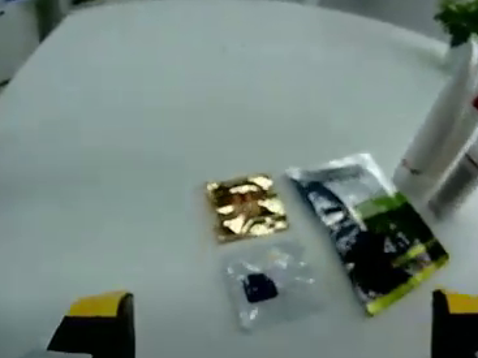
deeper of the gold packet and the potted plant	The potted plant.
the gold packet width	59 millimeters.
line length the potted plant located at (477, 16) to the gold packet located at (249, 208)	1024 millimeters.
